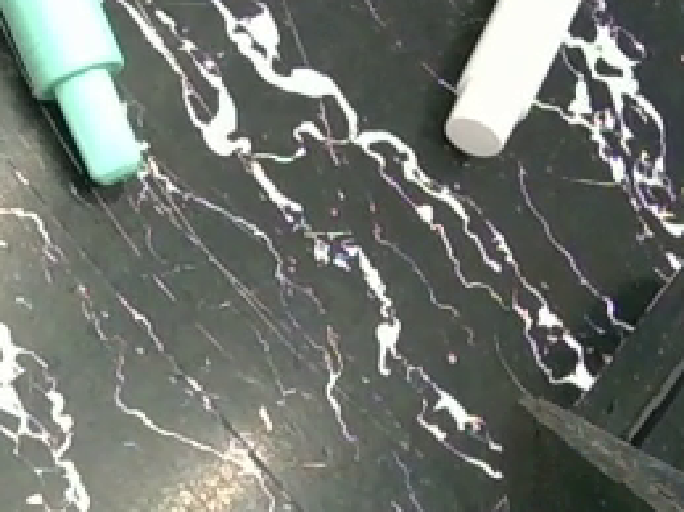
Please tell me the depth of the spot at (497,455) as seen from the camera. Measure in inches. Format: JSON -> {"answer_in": 16.3}
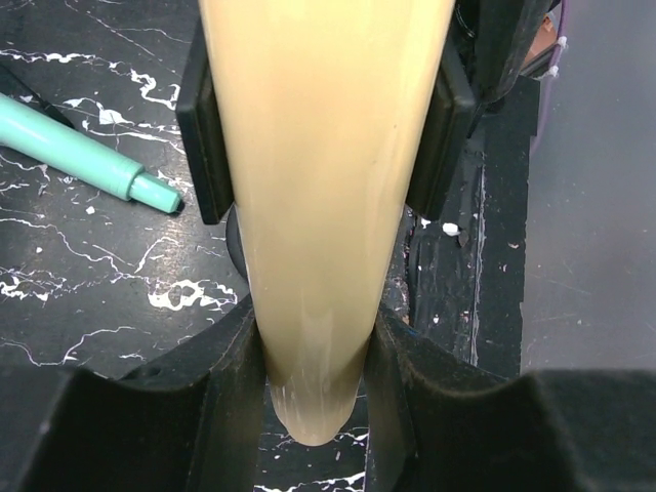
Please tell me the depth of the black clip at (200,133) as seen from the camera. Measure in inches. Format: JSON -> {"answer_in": 2.6}
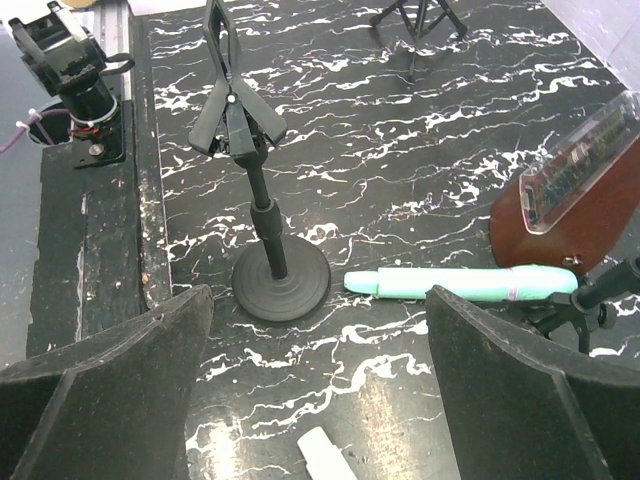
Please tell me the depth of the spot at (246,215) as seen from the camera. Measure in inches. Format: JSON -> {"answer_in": 19.2}
